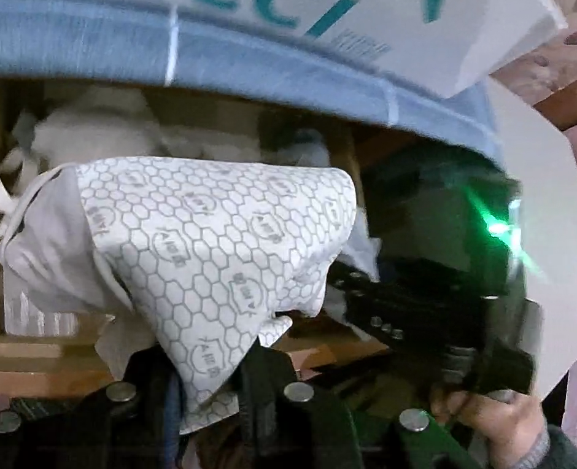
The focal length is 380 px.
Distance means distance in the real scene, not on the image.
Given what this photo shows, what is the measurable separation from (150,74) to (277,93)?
0.053 m

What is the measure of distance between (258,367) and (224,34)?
123 mm

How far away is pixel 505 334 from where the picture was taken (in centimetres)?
16.2

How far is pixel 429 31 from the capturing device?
174 millimetres

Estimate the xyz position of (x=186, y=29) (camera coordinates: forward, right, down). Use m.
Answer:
(0.125, -0.036, -0.079)

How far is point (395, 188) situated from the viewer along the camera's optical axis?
416 mm

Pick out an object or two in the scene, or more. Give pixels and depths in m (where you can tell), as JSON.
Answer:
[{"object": "white ribbed garment", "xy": [98, 125], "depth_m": 0.252}, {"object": "honeycomb-print underwear", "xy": [215, 242]}, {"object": "blue checked cloth", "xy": [92, 39], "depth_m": 0.107}]

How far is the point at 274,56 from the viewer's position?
14.6 centimetres

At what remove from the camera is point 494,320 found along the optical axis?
163mm

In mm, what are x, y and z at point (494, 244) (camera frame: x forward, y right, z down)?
(166, 103, 6)

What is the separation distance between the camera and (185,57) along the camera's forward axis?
12.6cm

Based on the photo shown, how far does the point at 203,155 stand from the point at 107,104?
0.118 m

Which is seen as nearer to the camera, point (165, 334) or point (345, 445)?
point (345, 445)

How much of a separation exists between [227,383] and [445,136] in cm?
19.2

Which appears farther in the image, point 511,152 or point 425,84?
point 511,152

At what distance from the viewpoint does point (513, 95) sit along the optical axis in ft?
1.430

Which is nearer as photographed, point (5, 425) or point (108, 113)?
point (5, 425)

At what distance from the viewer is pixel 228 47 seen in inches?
5.30
